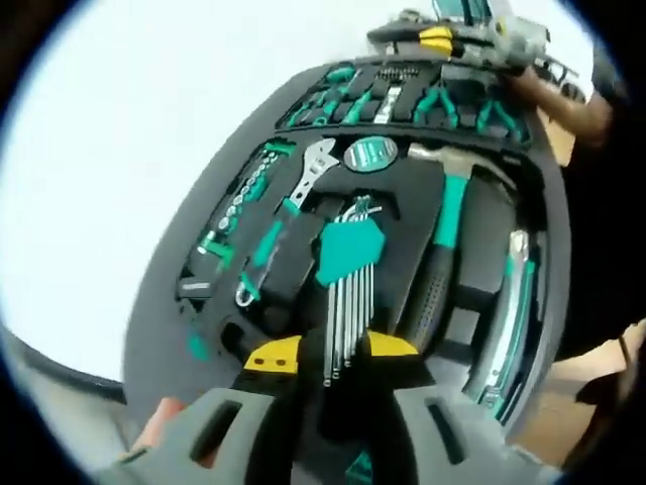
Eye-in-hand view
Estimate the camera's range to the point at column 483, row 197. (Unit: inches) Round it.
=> 5 in from the camera.
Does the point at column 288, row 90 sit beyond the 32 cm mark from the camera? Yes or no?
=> Yes.
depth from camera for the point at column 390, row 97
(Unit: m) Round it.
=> The point at column 390, row 97 sits about 0.24 m away.
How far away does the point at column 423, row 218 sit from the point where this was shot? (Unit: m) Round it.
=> I'd estimate 0.15 m.
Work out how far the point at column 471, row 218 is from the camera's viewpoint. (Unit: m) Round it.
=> I'd estimate 0.13 m.
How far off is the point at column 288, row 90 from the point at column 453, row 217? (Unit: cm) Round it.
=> Looks like 55 cm.
